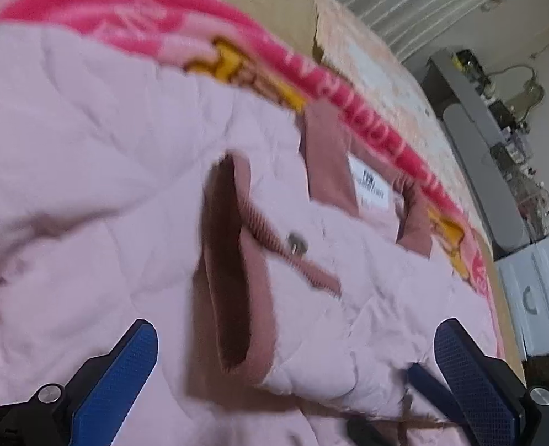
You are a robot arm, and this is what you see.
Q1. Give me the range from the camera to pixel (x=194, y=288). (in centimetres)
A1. 18.1 cm

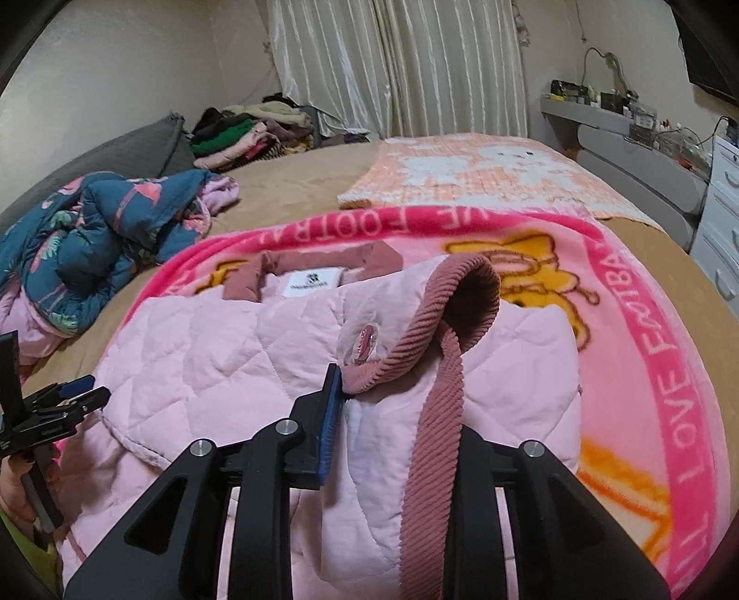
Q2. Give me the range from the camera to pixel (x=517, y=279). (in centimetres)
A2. 31.9 cm

